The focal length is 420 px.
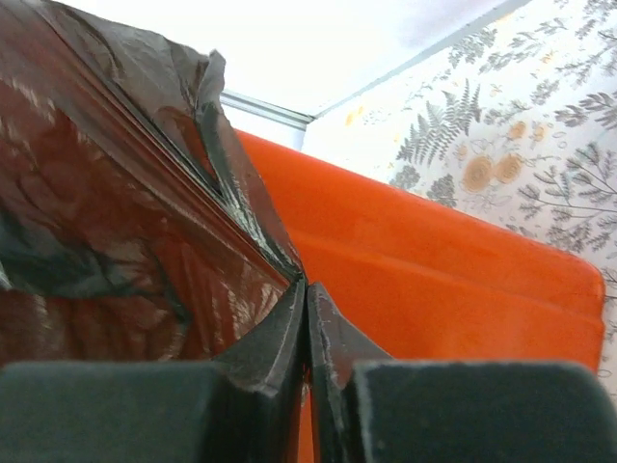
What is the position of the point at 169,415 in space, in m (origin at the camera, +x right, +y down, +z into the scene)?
(-0.010, 0.014, 0.031)

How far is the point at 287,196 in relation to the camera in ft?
0.616

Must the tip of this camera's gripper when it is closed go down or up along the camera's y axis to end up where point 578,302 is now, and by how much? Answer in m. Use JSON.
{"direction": "down", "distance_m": 0.028}

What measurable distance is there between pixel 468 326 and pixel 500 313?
28 mm

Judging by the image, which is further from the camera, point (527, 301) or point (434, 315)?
point (527, 301)

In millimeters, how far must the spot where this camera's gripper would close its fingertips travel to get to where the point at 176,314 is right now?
52

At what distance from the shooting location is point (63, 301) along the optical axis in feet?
0.484

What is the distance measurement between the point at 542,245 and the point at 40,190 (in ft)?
0.918

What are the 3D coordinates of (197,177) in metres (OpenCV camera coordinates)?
(-0.039, -0.019, 0.148)

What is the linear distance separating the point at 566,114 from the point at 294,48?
46.3 centimetres

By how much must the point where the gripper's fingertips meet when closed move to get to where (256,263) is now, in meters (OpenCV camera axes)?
(-0.018, -0.008, 0.003)

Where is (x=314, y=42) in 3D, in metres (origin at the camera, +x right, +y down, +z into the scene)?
(0.010, -0.298, 0.661)

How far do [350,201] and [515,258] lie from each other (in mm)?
120

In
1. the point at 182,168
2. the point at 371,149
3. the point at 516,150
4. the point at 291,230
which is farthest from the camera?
the point at 371,149

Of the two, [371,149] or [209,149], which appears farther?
[371,149]

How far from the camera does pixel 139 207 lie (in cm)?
15.1

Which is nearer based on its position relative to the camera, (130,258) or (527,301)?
(130,258)

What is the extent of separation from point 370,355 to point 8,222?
13.4 cm

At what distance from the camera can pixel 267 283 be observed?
6.02 inches

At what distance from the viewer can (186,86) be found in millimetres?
157

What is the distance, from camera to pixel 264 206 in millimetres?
152

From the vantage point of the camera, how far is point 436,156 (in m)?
0.514

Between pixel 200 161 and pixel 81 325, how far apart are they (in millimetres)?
73

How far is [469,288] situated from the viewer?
0.765 ft

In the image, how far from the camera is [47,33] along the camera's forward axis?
0.465 feet

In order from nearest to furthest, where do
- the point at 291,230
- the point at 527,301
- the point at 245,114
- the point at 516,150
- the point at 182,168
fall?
1. the point at 182,168
2. the point at 291,230
3. the point at 527,301
4. the point at 516,150
5. the point at 245,114

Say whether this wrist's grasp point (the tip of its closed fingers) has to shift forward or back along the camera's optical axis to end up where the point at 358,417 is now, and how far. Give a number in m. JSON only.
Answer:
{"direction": "back", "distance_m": 0.118}
